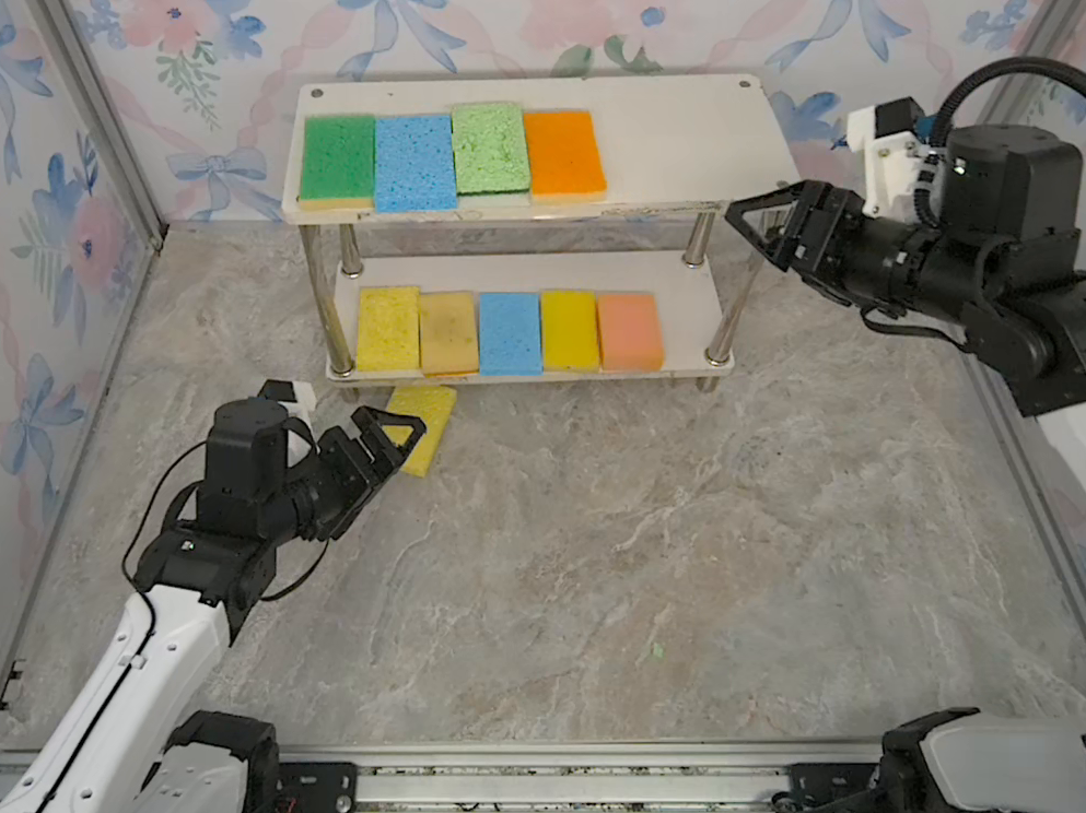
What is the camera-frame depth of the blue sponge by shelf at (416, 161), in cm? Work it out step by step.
True size ≈ 7.7 cm
Edge pixels: (375, 163), (456, 159)
Size in pixels = √((456 - 375)² + (163 - 159)²) = 81 px
Focal length ≈ 820 px
Distance from the camera = focal length × true size / size in pixels = 820 × 7.7 / 81 = 78.0 cm
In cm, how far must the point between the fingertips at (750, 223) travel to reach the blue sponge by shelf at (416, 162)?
31.5
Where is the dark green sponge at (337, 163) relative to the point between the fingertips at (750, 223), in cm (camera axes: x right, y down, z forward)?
-35.7, -6.8, 10.7
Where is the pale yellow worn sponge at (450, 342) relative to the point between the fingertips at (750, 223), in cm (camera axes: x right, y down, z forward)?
-26.4, 10.9, 32.8
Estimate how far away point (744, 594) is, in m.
0.89
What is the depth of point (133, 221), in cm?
121.9
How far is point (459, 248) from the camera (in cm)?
120.6
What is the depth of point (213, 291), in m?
1.16
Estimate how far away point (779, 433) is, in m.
1.01
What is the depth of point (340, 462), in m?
0.72
